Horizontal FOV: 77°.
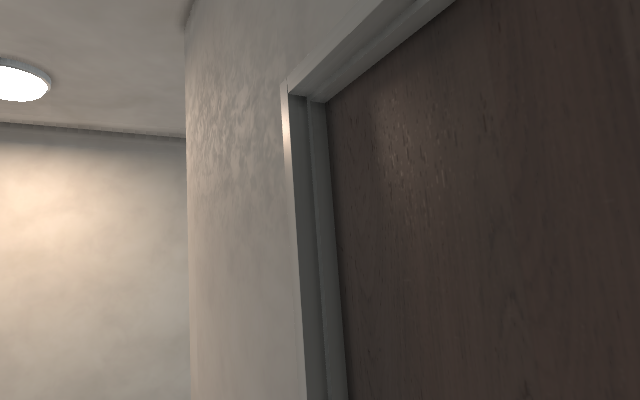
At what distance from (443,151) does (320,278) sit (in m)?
0.281

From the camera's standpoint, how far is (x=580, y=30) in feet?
1.054

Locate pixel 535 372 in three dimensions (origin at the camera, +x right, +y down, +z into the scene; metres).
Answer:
(0.186, 0.148, 0.349)

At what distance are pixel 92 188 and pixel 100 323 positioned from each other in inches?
29.46

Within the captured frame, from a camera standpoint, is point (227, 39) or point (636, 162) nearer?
point (636, 162)

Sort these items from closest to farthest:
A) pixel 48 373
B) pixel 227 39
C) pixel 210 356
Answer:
1. pixel 227 39
2. pixel 210 356
3. pixel 48 373

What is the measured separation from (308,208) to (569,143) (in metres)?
0.384

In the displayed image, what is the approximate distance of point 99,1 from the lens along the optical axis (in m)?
1.292

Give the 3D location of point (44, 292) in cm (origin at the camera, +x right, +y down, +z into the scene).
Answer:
(-143.0, 48.0, 210.4)

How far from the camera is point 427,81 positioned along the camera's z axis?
0.469 metres

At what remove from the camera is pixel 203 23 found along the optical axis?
1.197 meters

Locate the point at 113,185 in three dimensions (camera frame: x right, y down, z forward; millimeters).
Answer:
(-1199, -84, 2352)

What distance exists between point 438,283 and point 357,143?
23.9cm

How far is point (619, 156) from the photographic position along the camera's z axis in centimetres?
29.6

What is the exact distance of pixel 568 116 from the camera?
12.92 inches

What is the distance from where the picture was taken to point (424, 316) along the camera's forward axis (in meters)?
0.467

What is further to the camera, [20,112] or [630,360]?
[20,112]

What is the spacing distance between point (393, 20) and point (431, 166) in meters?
0.179

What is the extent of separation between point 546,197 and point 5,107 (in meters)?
2.430

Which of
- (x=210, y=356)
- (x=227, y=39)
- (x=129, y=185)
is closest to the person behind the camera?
(x=227, y=39)

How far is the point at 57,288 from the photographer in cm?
213.4

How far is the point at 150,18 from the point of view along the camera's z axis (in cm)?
139.5

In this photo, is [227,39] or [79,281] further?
[79,281]
